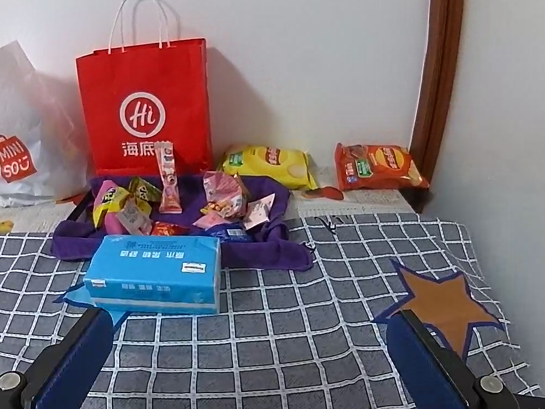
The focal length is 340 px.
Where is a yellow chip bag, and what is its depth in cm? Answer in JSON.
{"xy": [266, 164], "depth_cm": 63.3}
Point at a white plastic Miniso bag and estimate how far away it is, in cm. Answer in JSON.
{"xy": [10, 134], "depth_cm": 48.6}
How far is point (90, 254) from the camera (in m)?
0.436
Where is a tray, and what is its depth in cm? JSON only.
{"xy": [70, 238], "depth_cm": 43.3}
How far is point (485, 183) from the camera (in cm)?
49.6
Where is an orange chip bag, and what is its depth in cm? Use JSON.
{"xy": [378, 167], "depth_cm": 64.4}
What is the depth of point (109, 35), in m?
0.541
